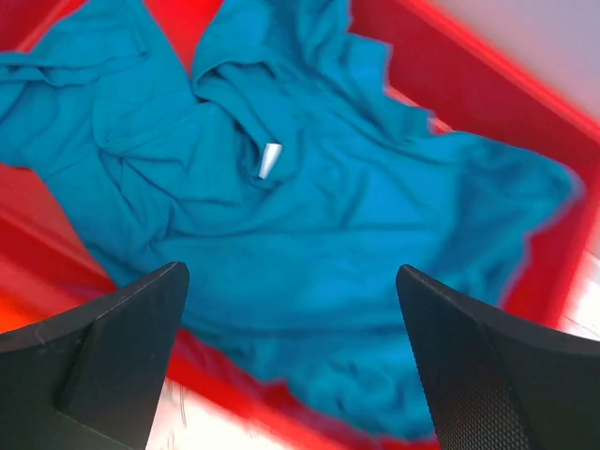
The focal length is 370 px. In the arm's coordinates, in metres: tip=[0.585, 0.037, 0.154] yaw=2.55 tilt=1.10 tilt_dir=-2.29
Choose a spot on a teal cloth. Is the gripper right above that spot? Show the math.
Teal cloth: pixel (146, 154)
Spot straight below the gripper: (253, 286)
Error right in the image ≈ -0.078 m
Error up in the image ≈ 0.089 m
Image right, in the arm's axes = (cos(yaw), sin(yaw)) = (cos(2.55), sin(2.55)) = (-0.830, 0.558)
Image up, in the arm's axes = (-sin(yaw), cos(yaw)) = (-0.558, -0.830)
Move = error right · image right + error up · image up = -0.078 · (-0.830, 0.558) + 0.089 · (-0.558, -0.830) = (0.015, -0.117) m
Goal = tip + move = (0.585, 0.037) + (0.015, -0.117) = (0.600, -0.080) m
Length of the move = √(0.015² + (-0.117)²) = 0.118 m
Lined up (within 0.02 m)? 0.118 ≥ 0.02, so no
